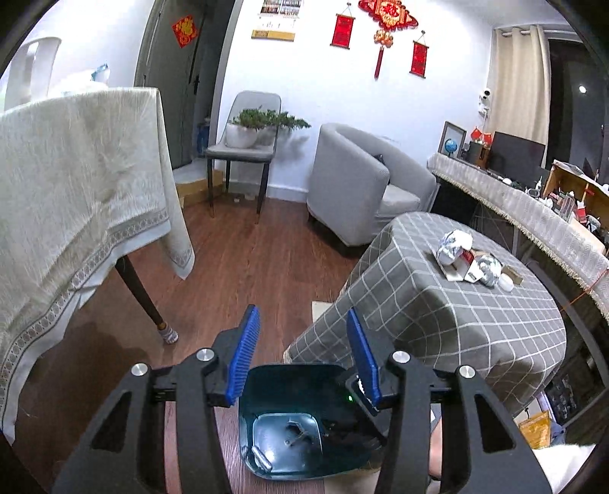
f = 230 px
- For this photo, is the surface at 362,232 or the surface at 458,134 closer to the camera?
- The surface at 362,232.
- For this photo, is the surface at 236,316 or the surface at 375,105 closer to the camera?
- The surface at 236,316.
- For this photo, is the surface at 364,90 or the surface at 465,357 closer to the camera?
- The surface at 465,357.
